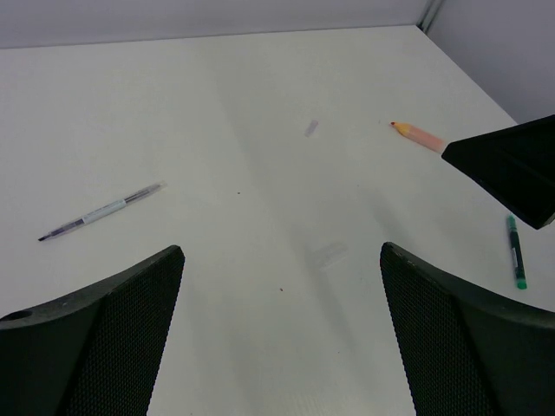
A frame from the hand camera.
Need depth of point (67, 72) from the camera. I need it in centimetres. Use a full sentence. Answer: Point (67, 72) has a depth from the camera of 50.9 centimetres.
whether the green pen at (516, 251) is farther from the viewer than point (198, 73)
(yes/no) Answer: No
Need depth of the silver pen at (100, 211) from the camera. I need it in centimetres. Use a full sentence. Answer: The depth of the silver pen at (100, 211) is 38.3 centimetres.
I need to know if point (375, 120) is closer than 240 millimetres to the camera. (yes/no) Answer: No
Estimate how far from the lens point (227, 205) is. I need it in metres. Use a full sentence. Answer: The camera is separated from point (227, 205) by 0.423 metres.
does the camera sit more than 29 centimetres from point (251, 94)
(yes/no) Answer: Yes
